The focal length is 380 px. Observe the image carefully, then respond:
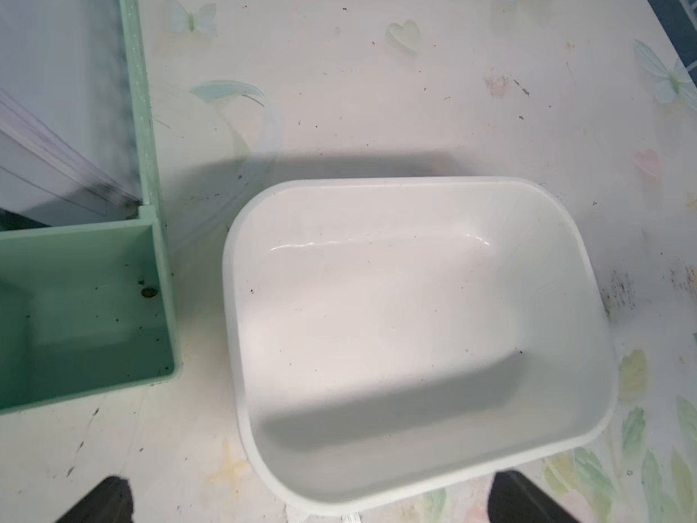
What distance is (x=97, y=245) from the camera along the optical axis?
0.545 ft

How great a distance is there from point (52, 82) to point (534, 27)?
0.463m

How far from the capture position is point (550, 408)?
0.282 meters

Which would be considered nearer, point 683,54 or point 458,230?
point 458,230

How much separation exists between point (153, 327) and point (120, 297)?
2.7 cm

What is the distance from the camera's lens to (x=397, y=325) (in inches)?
11.24

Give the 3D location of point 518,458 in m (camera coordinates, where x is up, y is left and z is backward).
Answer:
(-0.103, -0.094, -0.221)

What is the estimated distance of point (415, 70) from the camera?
357mm

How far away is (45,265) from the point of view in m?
0.172

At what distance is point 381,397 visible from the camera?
0.268 m

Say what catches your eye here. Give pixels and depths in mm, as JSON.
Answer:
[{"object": "desktop", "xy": [367, 51], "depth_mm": 342}, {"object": "storage box", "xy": [398, 324], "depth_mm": 286}]

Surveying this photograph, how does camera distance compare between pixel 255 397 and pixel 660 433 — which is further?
pixel 660 433

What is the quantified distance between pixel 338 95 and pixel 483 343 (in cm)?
22.3

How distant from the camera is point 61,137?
162 millimetres

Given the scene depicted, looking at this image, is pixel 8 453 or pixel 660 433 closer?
pixel 8 453

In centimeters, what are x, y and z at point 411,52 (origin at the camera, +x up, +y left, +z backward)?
(18.3, -5.7, -36.1)

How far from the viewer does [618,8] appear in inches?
19.81

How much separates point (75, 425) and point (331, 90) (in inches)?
11.27
